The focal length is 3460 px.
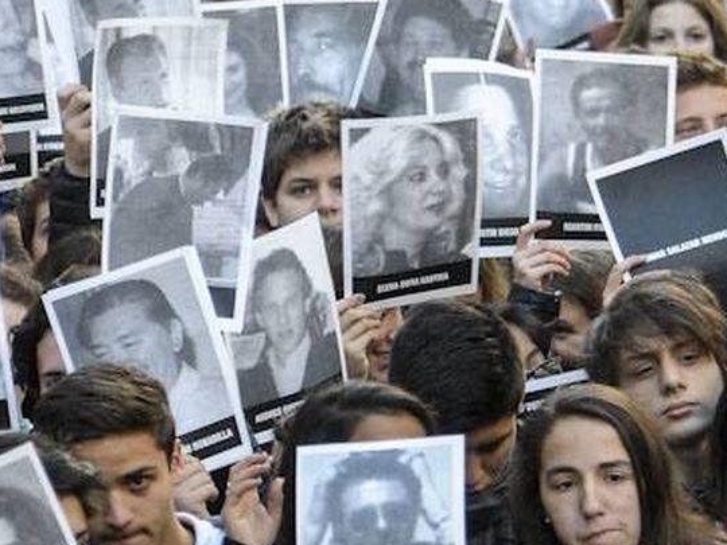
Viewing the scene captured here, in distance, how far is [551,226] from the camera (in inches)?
329

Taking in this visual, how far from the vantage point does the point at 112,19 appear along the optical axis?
984 cm

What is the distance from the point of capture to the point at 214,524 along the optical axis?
6548 millimetres

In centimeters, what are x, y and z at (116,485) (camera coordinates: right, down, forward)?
(-44, 38, 620)

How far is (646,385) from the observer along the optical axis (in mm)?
6951

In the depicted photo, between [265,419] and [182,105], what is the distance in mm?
2029

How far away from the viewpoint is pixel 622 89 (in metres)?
8.54

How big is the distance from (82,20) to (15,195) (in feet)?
2.37

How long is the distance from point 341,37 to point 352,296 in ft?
7.89

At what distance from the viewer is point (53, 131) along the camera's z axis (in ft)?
33.0

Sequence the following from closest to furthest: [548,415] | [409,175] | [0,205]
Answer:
[548,415], [409,175], [0,205]

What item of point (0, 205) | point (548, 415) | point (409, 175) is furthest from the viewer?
point (0, 205)

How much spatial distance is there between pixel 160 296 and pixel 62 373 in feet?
1.34

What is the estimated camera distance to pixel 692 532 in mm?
5912

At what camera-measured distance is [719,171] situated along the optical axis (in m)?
7.73

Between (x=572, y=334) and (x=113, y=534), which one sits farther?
(x=572, y=334)

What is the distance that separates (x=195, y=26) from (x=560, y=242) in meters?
1.47

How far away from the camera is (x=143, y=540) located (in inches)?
241

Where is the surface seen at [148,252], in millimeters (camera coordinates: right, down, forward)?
(-498, -47, 8113)

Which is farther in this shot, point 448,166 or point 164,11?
point 164,11

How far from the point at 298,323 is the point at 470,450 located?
29.8 inches

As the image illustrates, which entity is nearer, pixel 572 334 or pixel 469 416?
pixel 469 416

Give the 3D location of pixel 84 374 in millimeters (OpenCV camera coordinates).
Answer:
(-514, 189, 6435)
